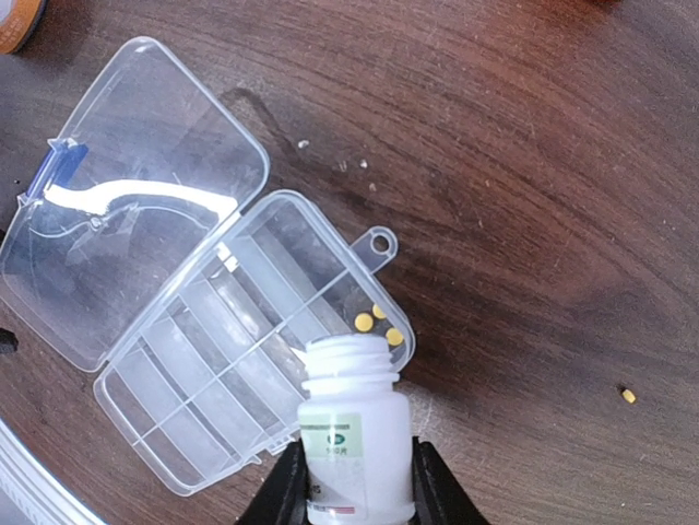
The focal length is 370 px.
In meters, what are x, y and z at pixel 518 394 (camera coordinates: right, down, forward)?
(0.058, 0.047, 0.117)

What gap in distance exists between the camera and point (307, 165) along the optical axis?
11.9cm

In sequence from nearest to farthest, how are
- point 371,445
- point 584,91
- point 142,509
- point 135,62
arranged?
point 371,445 < point 584,91 < point 135,62 < point 142,509

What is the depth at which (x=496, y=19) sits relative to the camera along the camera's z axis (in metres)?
0.102

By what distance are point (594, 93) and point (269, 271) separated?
12.9 cm

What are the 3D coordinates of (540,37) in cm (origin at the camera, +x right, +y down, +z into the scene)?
(6.3, -7.6, 10.0)

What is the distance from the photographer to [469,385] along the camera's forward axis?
0.392 ft

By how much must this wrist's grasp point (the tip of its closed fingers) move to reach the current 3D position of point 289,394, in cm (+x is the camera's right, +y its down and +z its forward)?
(-2.5, -0.5, 3.7)

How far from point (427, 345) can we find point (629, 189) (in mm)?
89

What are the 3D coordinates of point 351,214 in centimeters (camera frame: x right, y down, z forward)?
(-0.1, -1.5, 11.9)

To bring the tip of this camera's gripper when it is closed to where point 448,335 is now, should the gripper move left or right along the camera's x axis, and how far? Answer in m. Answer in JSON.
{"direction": "right", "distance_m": 0.029}

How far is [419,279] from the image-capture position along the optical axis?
0.386 feet

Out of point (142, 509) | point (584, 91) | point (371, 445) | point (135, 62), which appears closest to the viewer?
point (371, 445)

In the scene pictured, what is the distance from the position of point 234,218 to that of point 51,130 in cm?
12.4

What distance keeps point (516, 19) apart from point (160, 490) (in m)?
0.268

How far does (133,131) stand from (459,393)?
16.2 cm

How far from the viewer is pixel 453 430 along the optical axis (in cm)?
12.3

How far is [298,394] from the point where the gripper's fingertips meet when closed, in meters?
0.043

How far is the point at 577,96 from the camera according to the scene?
0.330 feet

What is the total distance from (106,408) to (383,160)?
0.590ft

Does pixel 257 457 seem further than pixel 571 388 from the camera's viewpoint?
Yes

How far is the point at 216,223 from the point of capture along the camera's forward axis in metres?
0.126

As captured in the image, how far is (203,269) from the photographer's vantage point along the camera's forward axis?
129mm

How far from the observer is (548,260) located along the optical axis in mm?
110

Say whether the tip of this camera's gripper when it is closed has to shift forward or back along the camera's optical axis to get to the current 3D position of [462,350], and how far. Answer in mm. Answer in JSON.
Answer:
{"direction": "forward", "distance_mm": 26}

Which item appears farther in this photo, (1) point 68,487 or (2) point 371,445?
(1) point 68,487

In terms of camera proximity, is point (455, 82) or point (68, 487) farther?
point (68, 487)
